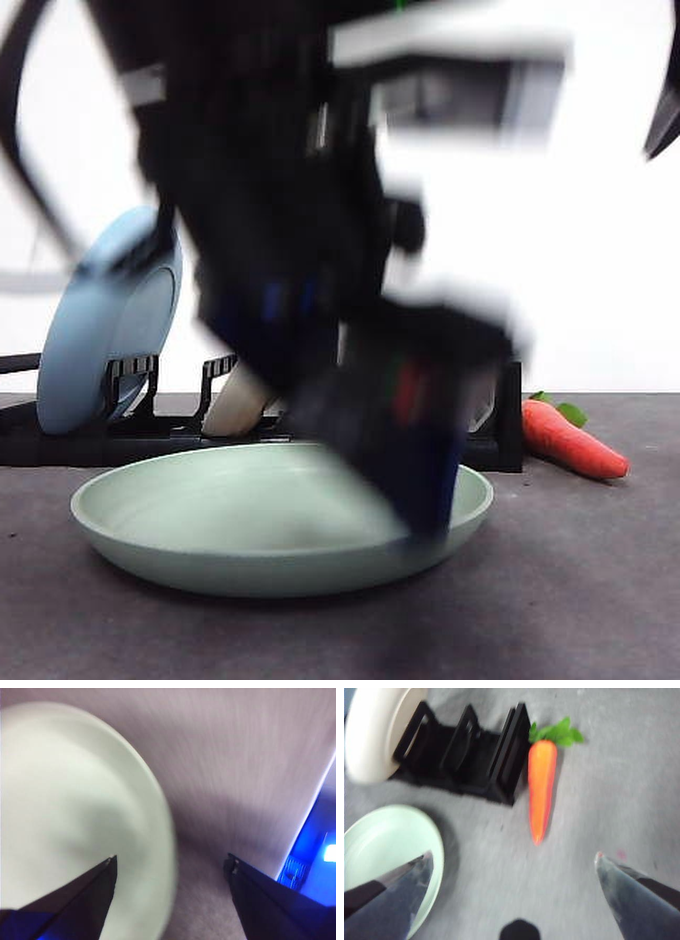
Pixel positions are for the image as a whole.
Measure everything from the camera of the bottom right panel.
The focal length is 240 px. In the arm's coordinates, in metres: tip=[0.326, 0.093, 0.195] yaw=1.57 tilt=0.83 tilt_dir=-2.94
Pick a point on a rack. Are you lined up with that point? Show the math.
Rack: pixel (464, 755)
Where the gripper would land if lowered vertically: (544, 894)
Error right in the image ~ -0.110 m
Error up in the image ~ 0.200 m
Image right, in the arm's axes = (cos(yaw), sin(yaw)) = (cos(1.57), sin(1.57)) = (0.001, 1.000)
Image up, in the arm's axes = (-sin(yaw), cos(yaw)) = (-1.000, 0.001)
Move = error right * image right + error up * image up = -0.110 * (0.001, 1.000) + 0.200 * (-1.000, 0.001) = (-0.200, -0.110) m
Goal = tip + move = (0.326, 0.093) + (-0.200, -0.110) = (0.126, -0.017) m
Distance to move = sqrt((-0.200)**2 + (-0.110)**2) = 0.228 m
Lined up (within 0.02 m)? 0.228 >= 0.02, so no
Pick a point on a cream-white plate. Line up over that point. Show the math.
Cream-white plate: pixel (372, 732)
Where the gripper would land if lowered vertically: (544, 894)
Error right in the image ~ -0.178 m
Error up in the image ~ 0.166 m
Image right, in the arm's axes = (cos(yaw), sin(yaw)) = (cos(1.57), sin(1.57)) = (0.001, 1.000)
Image up, in the arm's axes = (-sin(yaw), cos(yaw)) = (-1.000, 0.001)
Move = error right * image right + error up * image up = -0.178 * (0.001, 1.000) + 0.166 * (-1.000, 0.001) = (-0.166, -0.178) m
Goal = tip + move = (0.326, 0.093) + (-0.166, -0.178) = (0.160, -0.085) m
Distance to move = sqrt((-0.166)**2 + (-0.178)**2) = 0.243 m
Lined up before moving (within 0.02 m)? 0.243 >= 0.02, so no
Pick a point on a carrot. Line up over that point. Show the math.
Carrot: pixel (541, 787)
Where the gripper would land if lowered vertically: (544, 894)
Error right in the image ~ 0.005 m
Error up in the image ~ 0.131 m
Image right, in the arm's axes = (cos(yaw), sin(yaw)) = (cos(1.57), sin(1.57)) = (0.001, 1.000)
Image up, in the arm's axes = (-sin(yaw), cos(yaw)) = (-1.000, 0.001)
Move = error right * image right + error up * image up = 0.005 * (0.001, 1.000) + 0.131 * (-1.000, 0.001) = (-0.131, 0.005) m
Goal = tip + move = (0.326, 0.093) + (-0.131, 0.005) = (0.195, 0.098) m
Distance to move = sqrt((-0.131)**2 + 0.005**2) = 0.131 m
Lined up before moving (within 0.02 m)? 0.131 >= 0.02, so no
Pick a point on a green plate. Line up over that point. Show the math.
Green plate: pixel (386, 850)
Where the gripper would land if lowered vertically: (544, 894)
Error right in the image ~ -0.242 m
Error up in the image ~ 0.068 m
Image right, in the arm's axes = (cos(yaw), sin(yaw)) = (cos(1.57), sin(1.57)) = (0.001, 1.000)
Image up, in the arm's axes = (-sin(yaw), cos(yaw)) = (-1.000, 0.001)
Move = error right * image right + error up * image up = -0.242 * (0.001, 1.000) + 0.068 * (-1.000, 0.001) = (-0.068, -0.242) m
Goal = tip + move = (0.326, 0.093) + (-0.068, -0.242) = (0.258, -0.149) m
Distance to move = sqrt((-0.068)**2 + (-0.242)**2) = 0.251 m
Lined up before moving (within 0.02 m)? 0.251 >= 0.02, so no
